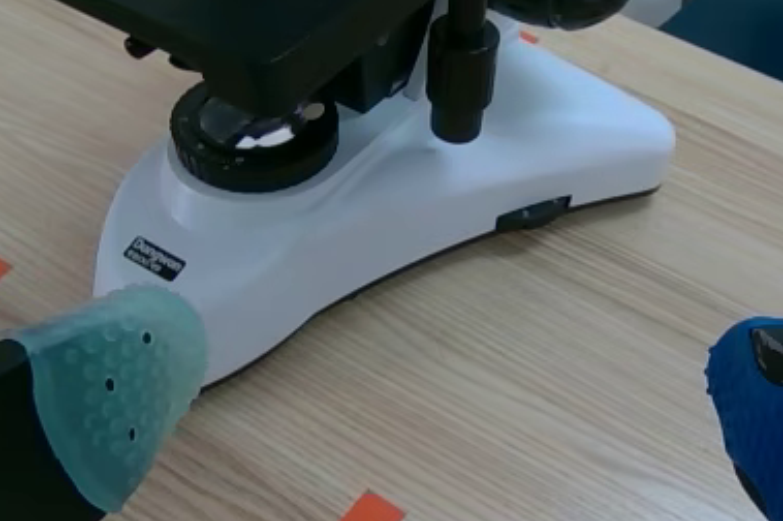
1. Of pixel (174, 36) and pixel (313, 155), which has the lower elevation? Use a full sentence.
Of pixel (174, 36) and pixel (313, 155), pixel (313, 155) is lower.
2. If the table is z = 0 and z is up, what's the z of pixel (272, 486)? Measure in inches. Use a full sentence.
Relative to the table, the height of pixel (272, 486) is 0.0in.
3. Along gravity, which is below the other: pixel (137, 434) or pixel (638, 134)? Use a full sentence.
The one that's lower is pixel (638, 134).
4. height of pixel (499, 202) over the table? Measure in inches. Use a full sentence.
Relative to the table, the height of pixel (499, 202) is 1.4in.
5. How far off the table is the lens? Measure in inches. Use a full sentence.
The camera is 11.8in above the table.
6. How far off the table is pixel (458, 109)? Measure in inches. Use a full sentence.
Pixel (458, 109) is 3.7in above the table.
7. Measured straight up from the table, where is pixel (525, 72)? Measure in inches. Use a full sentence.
Measured up from the table, pixel (525, 72) is at 2.4in.
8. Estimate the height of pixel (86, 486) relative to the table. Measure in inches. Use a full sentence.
Measured up from the table, pixel (86, 486) is at 7.9in.
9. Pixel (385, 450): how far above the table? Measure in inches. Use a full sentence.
Pixel (385, 450) is 0.0in above the table.
